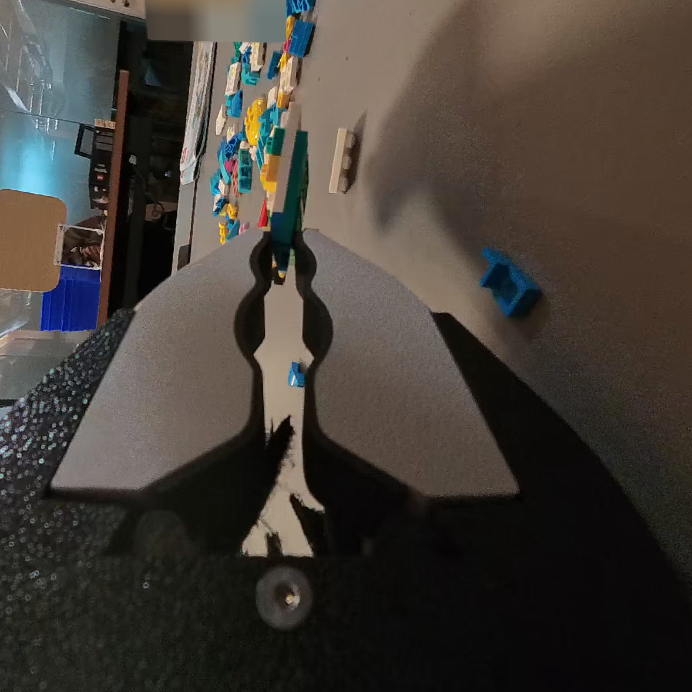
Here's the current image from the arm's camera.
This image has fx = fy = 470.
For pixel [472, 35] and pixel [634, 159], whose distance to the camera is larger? Pixel [472, 35].
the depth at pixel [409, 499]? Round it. ~0.07 metres.
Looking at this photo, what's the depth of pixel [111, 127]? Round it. ~1.56 metres.
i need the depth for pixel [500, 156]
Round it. ~0.11 metres.
